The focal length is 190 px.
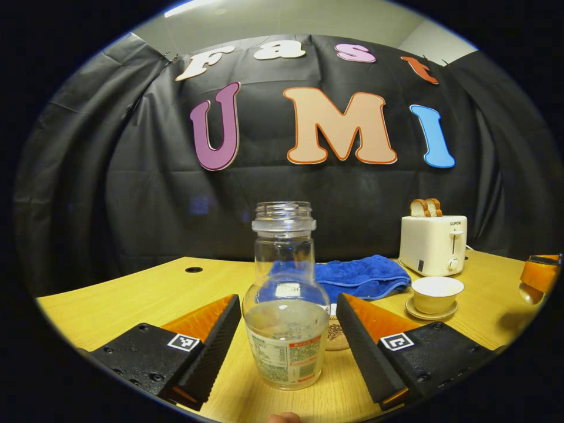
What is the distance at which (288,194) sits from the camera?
1.844 ft

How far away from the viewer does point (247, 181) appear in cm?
57.8

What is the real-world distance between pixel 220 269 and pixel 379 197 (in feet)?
1.787

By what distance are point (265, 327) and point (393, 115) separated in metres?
0.742

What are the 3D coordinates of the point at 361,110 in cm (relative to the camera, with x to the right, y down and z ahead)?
(26.7, -39.6, 51.8)

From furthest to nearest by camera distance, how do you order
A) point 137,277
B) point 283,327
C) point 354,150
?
point 354,150 > point 137,277 > point 283,327

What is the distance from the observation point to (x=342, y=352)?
152mm

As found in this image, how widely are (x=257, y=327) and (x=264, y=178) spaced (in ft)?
1.686

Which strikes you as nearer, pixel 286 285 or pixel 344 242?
pixel 286 285

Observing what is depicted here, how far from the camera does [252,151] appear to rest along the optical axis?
57.0cm

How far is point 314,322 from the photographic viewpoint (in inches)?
3.79

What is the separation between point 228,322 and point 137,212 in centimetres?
77.8

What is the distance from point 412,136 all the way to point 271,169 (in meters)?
0.502

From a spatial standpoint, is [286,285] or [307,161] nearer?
[286,285]

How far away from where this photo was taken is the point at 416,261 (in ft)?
1.171

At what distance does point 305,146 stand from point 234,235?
0.393 m

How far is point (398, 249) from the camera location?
521 mm

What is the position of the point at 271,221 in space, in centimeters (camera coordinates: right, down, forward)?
(-0.6, 0.6, 10.5)

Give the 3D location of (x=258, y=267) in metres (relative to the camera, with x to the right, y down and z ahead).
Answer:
(-0.015, 0.039, 0.111)

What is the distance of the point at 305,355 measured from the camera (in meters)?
0.091

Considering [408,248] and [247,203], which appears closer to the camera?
[408,248]

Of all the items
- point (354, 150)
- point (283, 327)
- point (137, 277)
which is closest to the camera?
point (283, 327)

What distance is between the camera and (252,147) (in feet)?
1.868
